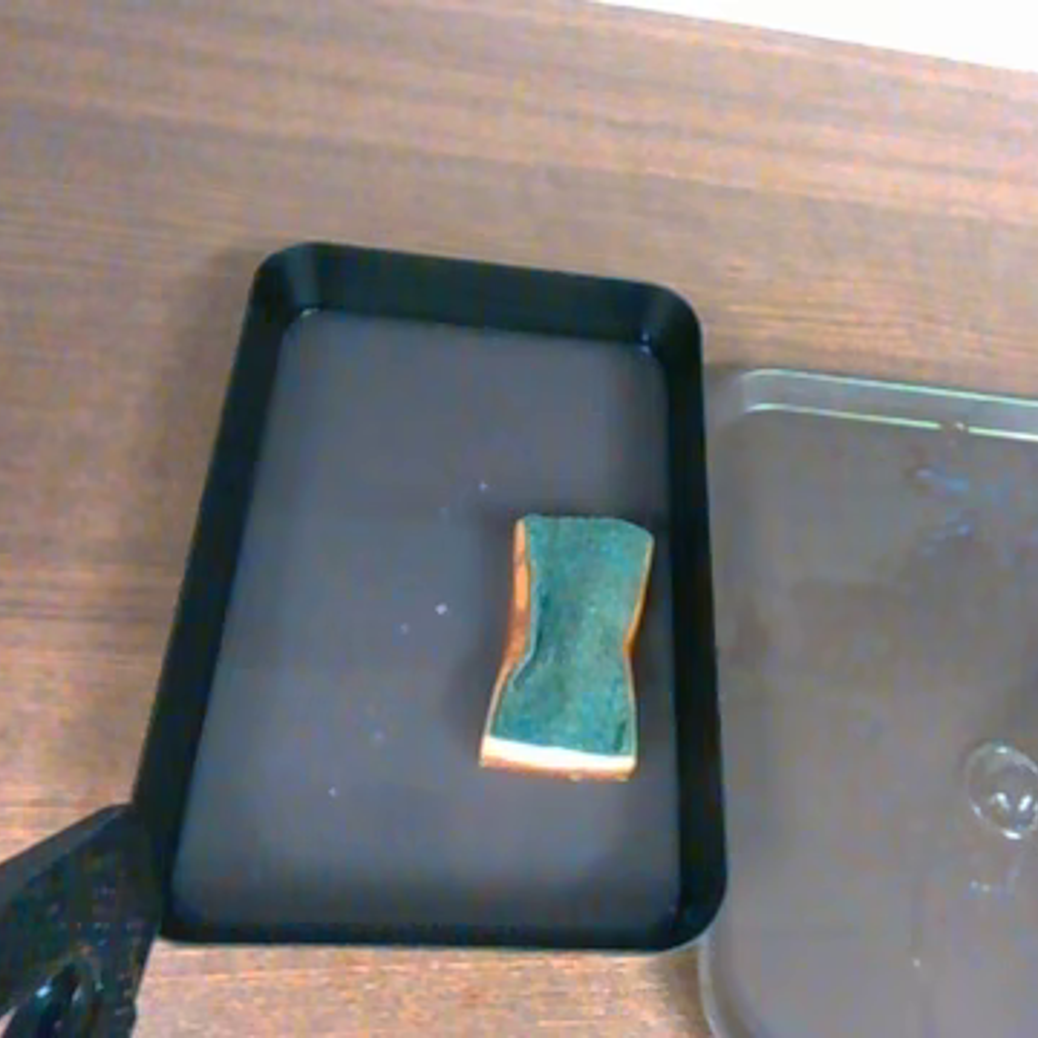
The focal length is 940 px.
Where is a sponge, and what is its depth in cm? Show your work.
Pixel: (560, 707)
Edges: (556, 773), (576, 520)
Apparent size = sqrt((576 - 556)**2 + (773 - 520)**2) = 254 px
Real size ~ 9.5 cm
Depth = focal length * real size / apparent size = 940 * 9.5 / 254 = 35.2 cm
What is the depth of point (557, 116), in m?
0.516
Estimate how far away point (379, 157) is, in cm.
47.8
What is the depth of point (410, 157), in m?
0.482
